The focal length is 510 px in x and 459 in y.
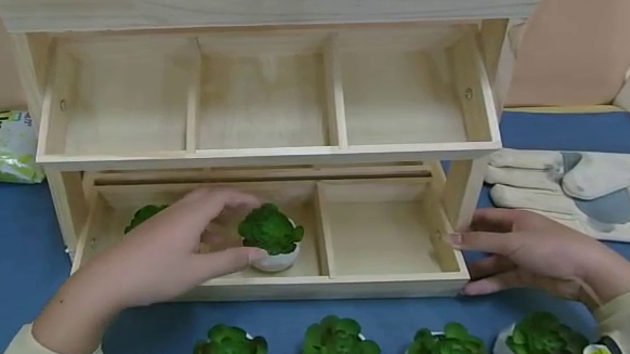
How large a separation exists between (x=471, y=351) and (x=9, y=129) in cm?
59.1

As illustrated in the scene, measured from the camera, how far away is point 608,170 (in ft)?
2.35

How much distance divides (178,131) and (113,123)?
6.7cm

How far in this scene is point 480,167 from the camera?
0.53 m

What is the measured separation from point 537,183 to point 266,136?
0.38 meters

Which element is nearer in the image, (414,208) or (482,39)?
(482,39)

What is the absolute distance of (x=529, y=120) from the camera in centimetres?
78.0

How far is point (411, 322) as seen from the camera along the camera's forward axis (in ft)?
1.89

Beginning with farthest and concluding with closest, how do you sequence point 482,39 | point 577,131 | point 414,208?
point 577,131
point 414,208
point 482,39

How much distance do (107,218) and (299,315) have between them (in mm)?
252

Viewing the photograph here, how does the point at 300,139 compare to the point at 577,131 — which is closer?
the point at 300,139

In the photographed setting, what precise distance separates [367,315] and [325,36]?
0.32 m

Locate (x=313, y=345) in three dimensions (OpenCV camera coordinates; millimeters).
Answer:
(-5, 166, 508)

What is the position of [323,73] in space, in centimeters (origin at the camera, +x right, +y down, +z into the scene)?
(0.9, -11.3, 50.3)

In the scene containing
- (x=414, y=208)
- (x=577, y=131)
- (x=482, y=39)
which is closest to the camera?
(x=482, y=39)

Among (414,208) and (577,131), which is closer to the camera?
(414,208)

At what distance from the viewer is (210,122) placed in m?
0.48

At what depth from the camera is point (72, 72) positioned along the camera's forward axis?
18.45 inches

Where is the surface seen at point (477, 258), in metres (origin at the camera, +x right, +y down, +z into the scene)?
(0.174, 0.094, 0.627)

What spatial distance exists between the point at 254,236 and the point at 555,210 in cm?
36.3

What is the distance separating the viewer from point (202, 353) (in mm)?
483

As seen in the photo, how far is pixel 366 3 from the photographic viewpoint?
37.1 centimetres

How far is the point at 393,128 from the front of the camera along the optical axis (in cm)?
49.9
